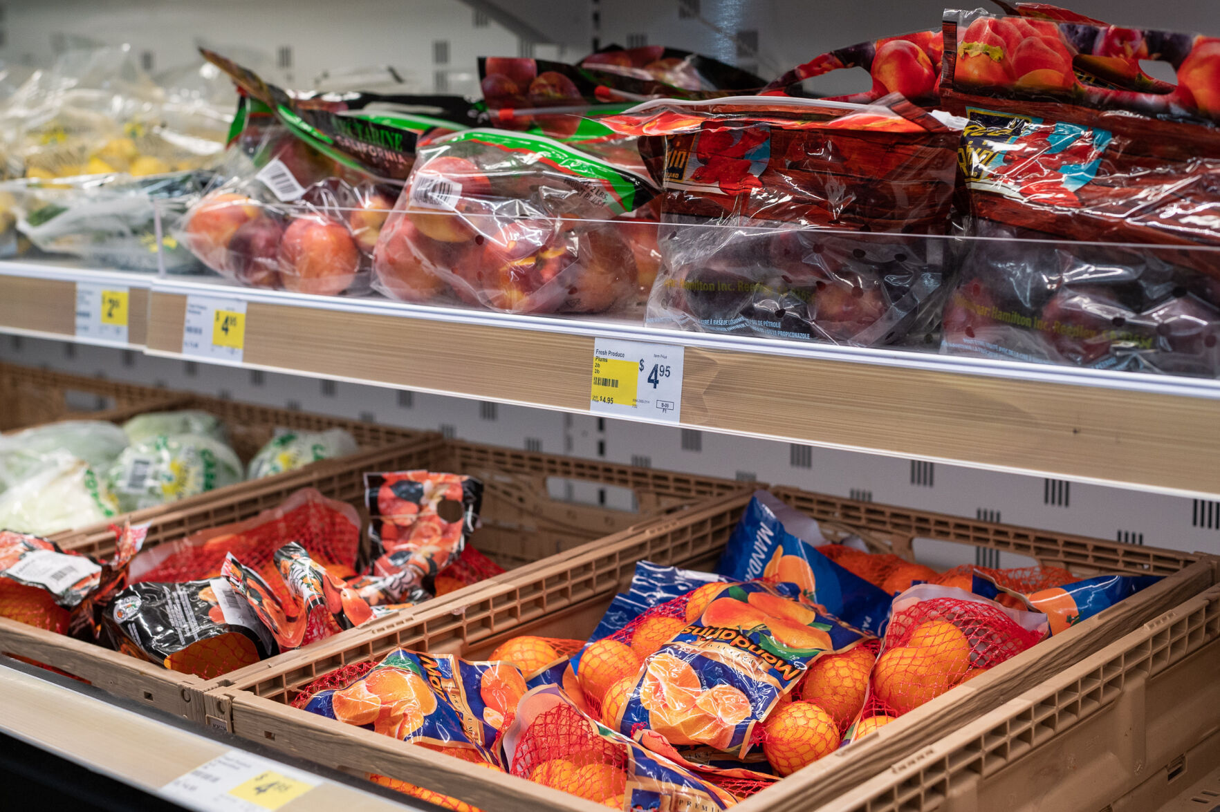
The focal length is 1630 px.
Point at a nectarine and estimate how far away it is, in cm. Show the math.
Position in the image: (317, 256)
Edges: (288, 226), (346, 288)
Apparent size = √((346 - 288)² + (288 - 226)²) = 85 px
Actual size ≈ 7.0 cm
Distance = focal length × actual size / apparent size = 1630 × 7.0 / 85 = 134.2 cm
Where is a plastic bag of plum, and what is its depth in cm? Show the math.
Position in the image: (798, 216)
Edges: (664, 199), (942, 238)
Apparent size = √((942 - 664)² + (238 - 199)²) = 281 px
Actual size ≈ 18.9 cm
Distance = focal length × actual size / apparent size = 1630 × 18.9 / 281 = 109.6 cm
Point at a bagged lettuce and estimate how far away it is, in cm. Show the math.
Position in the image: (171, 470)
Edges: (108, 482), (237, 457)
Apparent size = √((237 - 108)² + (482 - 457)²) = 131 px
Actual size ≈ 14.1 cm
Distance = focal length × actual size / apparent size = 1630 × 14.1 / 131 = 175.4 cm
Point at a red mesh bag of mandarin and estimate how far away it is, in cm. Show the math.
Position in the image: (261, 544)
Edges: (132, 569), (359, 524)
Apparent size = √((359 - 132)² + (569 - 524)²) = 231 px
Actual size ≈ 21.7 cm
Distance = focal length × actual size / apparent size = 1630 × 21.7 / 231 = 153.1 cm
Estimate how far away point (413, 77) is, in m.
1.798
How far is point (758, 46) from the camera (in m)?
1.475
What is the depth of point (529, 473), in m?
1.699
